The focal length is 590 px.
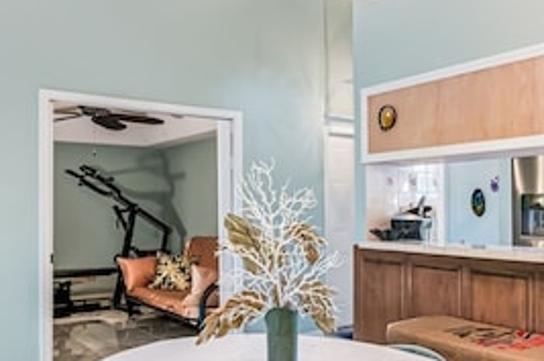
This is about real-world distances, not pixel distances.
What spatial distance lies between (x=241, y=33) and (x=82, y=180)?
403 cm

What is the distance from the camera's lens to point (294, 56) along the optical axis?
5644 mm

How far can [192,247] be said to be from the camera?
673 centimetres

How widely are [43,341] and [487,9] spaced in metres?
3.72

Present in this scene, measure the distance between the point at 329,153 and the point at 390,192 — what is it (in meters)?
1.62

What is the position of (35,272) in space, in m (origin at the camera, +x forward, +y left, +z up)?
(4.41, 1.61, -0.65)

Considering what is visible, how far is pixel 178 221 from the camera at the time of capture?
865cm

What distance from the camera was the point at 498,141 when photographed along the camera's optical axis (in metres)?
3.17

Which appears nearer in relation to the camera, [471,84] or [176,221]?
[471,84]

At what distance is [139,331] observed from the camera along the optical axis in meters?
6.36

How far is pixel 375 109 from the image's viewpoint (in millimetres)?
4146

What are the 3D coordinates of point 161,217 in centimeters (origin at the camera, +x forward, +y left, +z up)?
(887, 152, -54)

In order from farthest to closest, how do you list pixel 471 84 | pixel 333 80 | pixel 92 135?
pixel 92 135, pixel 333 80, pixel 471 84

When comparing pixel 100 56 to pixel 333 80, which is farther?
pixel 333 80

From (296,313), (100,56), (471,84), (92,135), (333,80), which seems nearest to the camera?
(296,313)

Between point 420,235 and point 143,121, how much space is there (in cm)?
457

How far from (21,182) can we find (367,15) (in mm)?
2691

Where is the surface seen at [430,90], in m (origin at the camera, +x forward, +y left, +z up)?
(3.68, -1.04, 0.58)

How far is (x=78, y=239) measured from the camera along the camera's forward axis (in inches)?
334

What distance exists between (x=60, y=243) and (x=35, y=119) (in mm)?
4314

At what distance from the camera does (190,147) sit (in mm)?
8302

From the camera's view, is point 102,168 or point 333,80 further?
point 102,168

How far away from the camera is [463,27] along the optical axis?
138 inches
